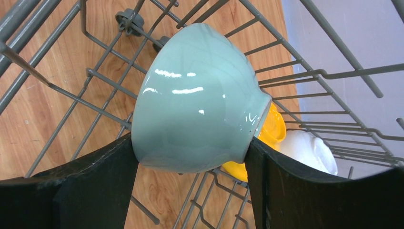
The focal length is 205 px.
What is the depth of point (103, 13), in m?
0.250
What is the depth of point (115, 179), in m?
0.109
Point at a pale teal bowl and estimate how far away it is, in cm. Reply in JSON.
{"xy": [195, 99], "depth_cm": 10.9}
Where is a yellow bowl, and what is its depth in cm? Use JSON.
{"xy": [274, 127], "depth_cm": 24.4}
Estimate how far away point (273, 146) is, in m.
0.233
